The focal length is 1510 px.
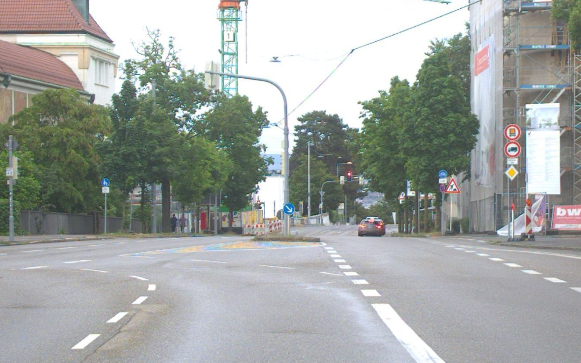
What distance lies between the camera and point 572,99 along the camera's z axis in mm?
76346

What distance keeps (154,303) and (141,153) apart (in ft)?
189

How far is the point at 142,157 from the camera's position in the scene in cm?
7794

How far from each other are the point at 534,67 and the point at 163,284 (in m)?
55.9

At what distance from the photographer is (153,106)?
78.3m

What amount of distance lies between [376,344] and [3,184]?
54371 millimetres

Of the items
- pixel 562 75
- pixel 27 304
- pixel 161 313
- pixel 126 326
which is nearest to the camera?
pixel 126 326

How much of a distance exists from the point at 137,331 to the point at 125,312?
2605 millimetres

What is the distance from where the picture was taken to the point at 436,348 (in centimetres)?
1469

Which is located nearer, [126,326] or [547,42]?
[126,326]

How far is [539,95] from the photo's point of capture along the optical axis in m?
77.7

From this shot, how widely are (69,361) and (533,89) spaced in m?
66.5

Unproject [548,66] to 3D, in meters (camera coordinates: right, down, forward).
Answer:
(13.19, -5.88, 77.07)

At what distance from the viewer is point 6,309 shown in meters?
19.8

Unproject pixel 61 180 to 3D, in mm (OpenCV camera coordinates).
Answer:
(-11967, -56, 78990)

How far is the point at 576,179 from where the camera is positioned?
76251mm

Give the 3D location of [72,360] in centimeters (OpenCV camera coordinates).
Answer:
(-201, 163, 1384)

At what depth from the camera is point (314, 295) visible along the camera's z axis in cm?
2234

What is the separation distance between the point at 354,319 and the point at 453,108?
58.0m

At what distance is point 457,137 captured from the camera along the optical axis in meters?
75.6

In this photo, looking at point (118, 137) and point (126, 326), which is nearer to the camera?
point (126, 326)

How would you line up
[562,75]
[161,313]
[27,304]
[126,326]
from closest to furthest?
[126,326] < [161,313] < [27,304] < [562,75]

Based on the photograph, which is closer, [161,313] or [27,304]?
[161,313]
